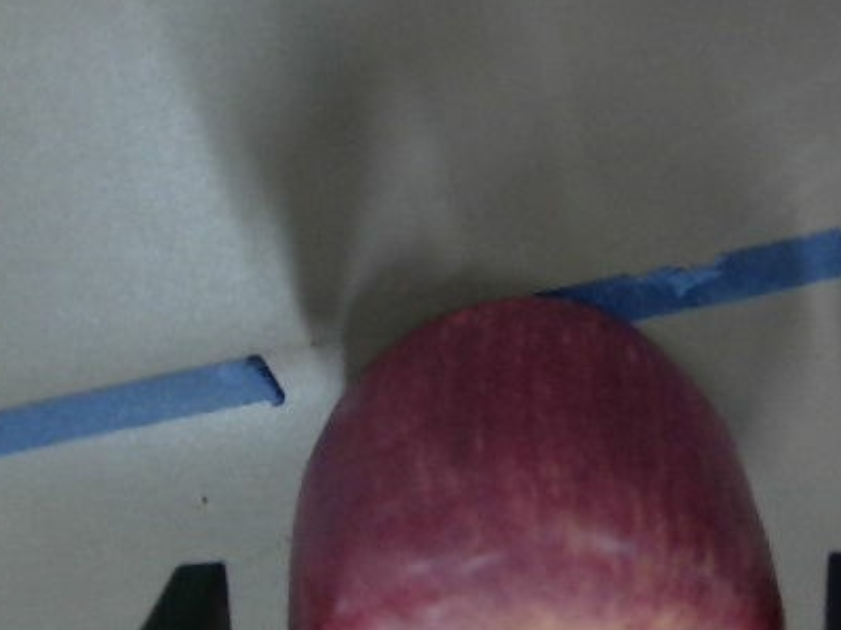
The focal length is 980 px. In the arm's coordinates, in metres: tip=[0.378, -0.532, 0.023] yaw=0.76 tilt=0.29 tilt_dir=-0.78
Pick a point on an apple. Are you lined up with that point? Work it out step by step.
Apple: pixel (532, 544)
Going straight down, the gripper lands at: (510, 478)
Offset right in the image ≈ -0.002 m
Offset up in the image ≈ 0.035 m (measured parallel to the ground, though from here the point appears below the landing spot)
Image right, in the arm's axes = (cos(yaw), sin(yaw)) = (cos(0.76), sin(0.76)) = (0.725, 0.689)
Image up, in the arm's axes = (-sin(yaw), cos(yaw)) = (-0.689, 0.725)
Move = offset right · image right + offset up · image up = -0.002 · (0.725, 0.689) + 0.035 · (-0.689, 0.725) = (-0.026, 0.024) m
Goal = tip + move = (0.378, -0.532) + (-0.026, 0.024) = (0.352, -0.508) m
Distance to move = √((-0.026)² + 0.024²) = 0.035 m
Lined up (within 0.02 m)? 0.035 ≥ 0.02, so no
